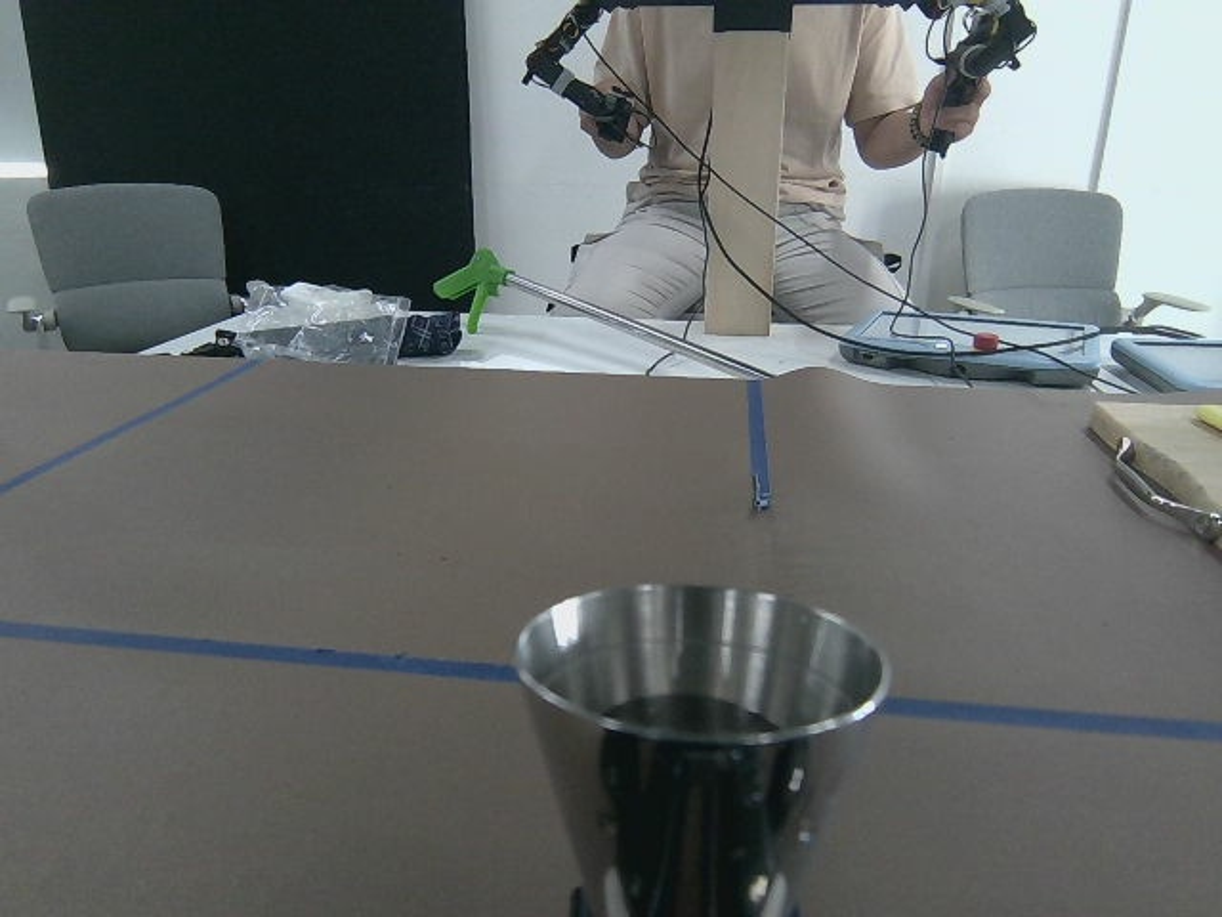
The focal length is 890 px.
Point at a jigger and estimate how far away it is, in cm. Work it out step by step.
Position in the image: (680, 797)
Edges: (543, 750), (858, 750)
Apparent size = 858 - 543 = 315 px
Physical size ≈ 6.8 cm
Distance from the camera = focal length · physical size / apparent size = 890 · 6.8 / 315 = 19.2 cm
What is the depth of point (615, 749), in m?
0.180
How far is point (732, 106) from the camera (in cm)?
116.9
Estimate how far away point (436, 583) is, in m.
0.383
